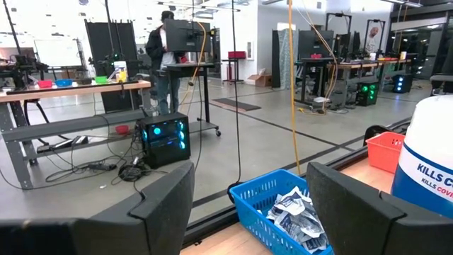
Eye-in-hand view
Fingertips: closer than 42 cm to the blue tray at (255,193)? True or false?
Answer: true
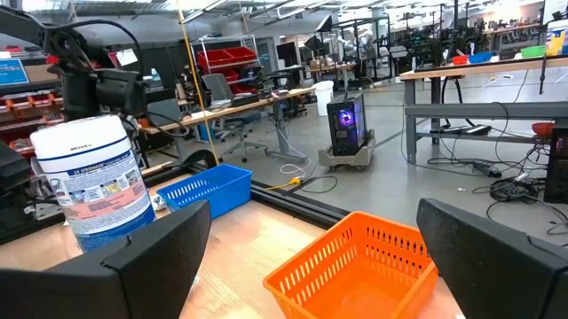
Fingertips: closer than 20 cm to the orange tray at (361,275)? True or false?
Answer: false
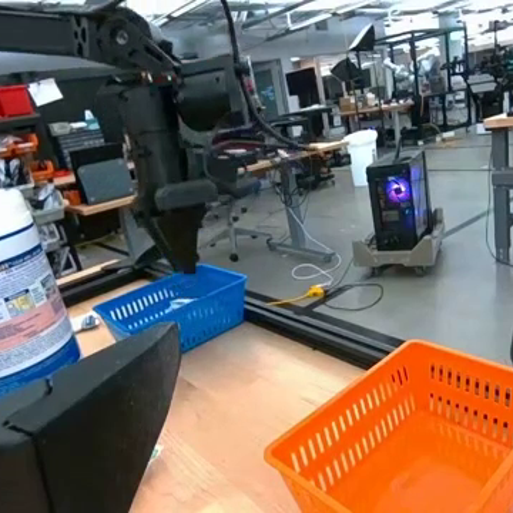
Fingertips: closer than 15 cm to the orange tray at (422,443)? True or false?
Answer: false
